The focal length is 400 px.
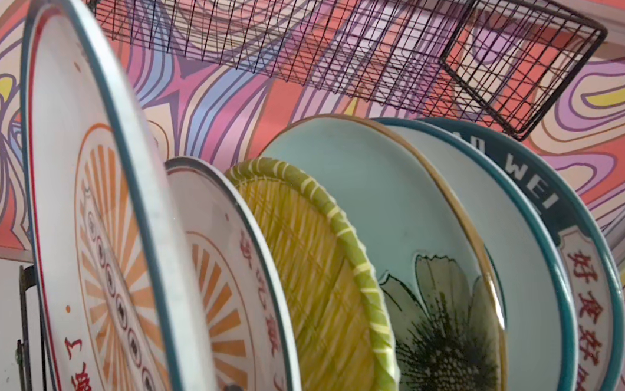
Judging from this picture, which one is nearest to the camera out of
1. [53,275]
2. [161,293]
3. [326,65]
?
[161,293]

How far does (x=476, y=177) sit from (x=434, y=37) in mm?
336

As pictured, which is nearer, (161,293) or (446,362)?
(161,293)

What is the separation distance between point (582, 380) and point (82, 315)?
24.7cm

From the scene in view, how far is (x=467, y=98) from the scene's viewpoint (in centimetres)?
56.7

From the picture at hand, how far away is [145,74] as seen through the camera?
0.44 m

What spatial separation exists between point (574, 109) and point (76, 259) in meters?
0.63

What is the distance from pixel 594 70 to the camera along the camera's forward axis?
0.58 metres

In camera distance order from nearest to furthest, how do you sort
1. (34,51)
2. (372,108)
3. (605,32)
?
(34,51) < (605,32) < (372,108)

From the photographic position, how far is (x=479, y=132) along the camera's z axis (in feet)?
0.86

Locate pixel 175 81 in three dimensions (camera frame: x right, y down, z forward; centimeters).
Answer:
(-16.8, -13.1, 45.8)

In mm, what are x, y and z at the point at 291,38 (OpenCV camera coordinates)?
(-28, -173, 470)

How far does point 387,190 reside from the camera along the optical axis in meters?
0.21

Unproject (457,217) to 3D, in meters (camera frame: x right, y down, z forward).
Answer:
(0.053, 0.008, 0.175)

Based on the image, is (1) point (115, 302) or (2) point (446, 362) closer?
(1) point (115, 302)

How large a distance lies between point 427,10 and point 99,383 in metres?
0.48

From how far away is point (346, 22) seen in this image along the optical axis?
18.72 inches

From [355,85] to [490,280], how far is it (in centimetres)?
38.9

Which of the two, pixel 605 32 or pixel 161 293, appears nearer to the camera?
pixel 161 293

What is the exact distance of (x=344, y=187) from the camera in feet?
0.74

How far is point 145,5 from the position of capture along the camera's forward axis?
15.90 inches

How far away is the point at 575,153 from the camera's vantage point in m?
0.65

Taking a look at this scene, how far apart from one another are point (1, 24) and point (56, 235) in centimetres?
34.8
